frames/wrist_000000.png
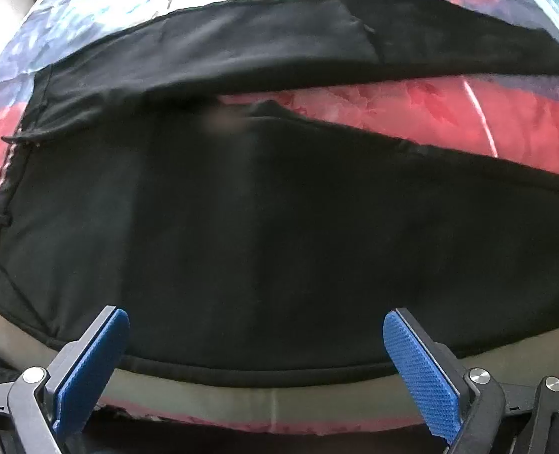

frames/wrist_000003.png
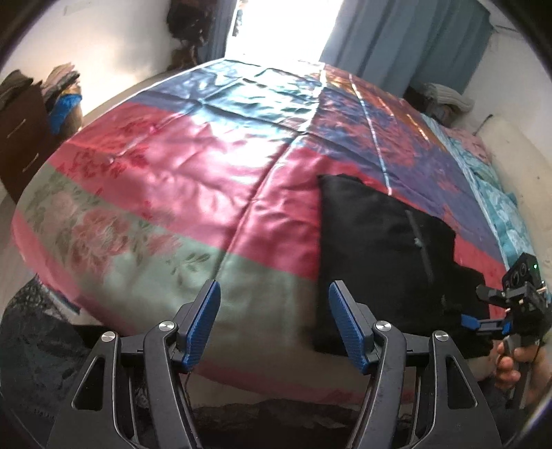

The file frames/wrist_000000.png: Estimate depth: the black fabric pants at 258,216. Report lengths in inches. Roughly 9.0 inches
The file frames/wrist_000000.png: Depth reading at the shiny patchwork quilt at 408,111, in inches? Roughly 10.6 inches
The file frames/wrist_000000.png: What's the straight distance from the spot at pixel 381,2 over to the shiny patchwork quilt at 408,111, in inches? Roughly 8.4 inches
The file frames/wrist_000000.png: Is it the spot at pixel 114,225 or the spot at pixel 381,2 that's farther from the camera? The spot at pixel 381,2
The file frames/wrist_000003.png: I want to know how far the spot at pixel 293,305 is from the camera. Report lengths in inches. Roughly 7.5 inches
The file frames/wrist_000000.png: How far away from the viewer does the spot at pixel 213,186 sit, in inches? Roughly 9.2 inches
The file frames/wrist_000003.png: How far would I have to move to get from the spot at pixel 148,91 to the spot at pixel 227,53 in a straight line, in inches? Roughly 90.8 inches
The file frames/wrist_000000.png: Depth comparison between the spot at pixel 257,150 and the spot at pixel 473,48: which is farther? The spot at pixel 473,48
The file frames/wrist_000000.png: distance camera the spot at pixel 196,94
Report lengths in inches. Roughly 10.6 inches
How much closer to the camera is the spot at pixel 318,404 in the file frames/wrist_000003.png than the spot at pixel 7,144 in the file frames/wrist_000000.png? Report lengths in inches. 5.5 inches
